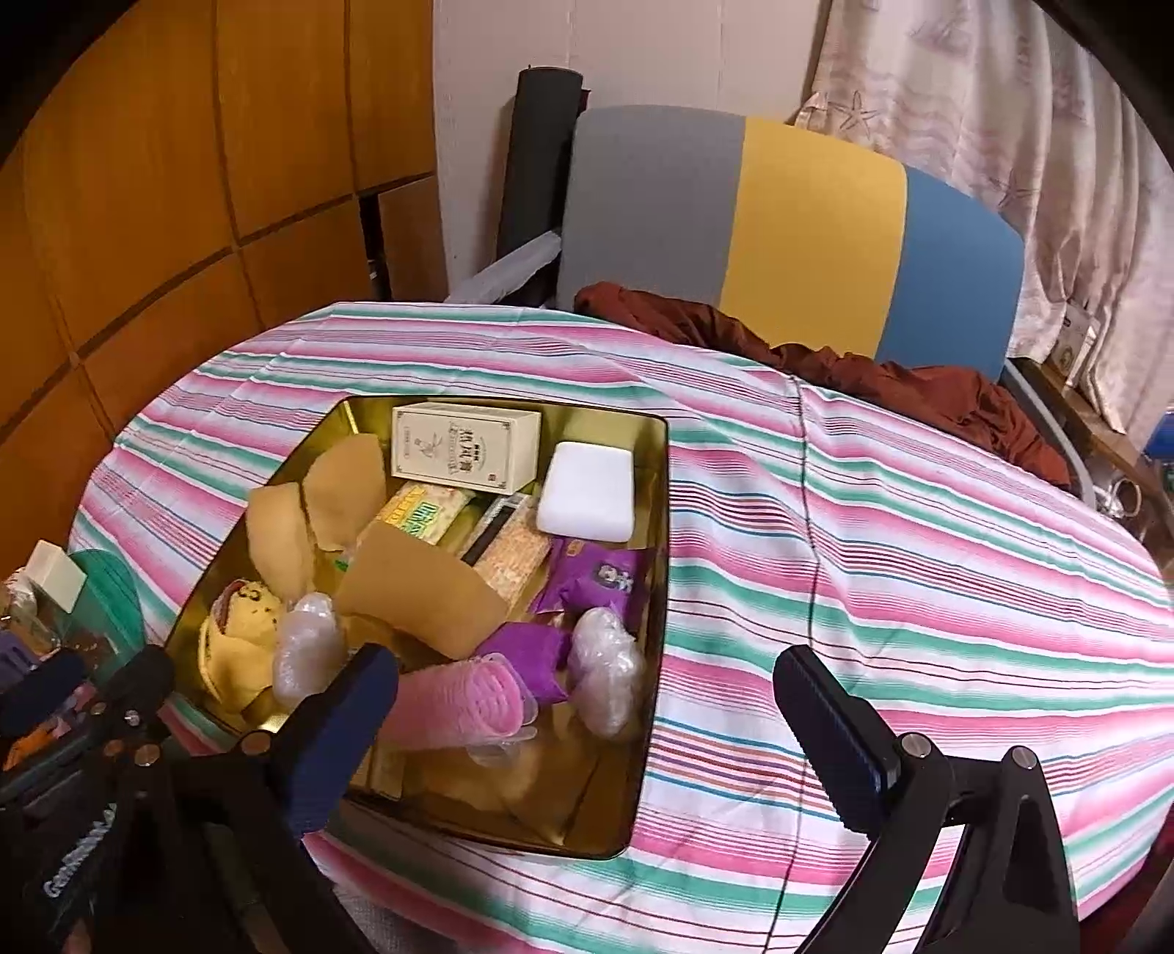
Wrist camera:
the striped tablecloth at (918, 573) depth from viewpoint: 27.7 cm.
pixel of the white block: (588, 492)
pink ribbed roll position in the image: (459, 705)
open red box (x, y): Not found.
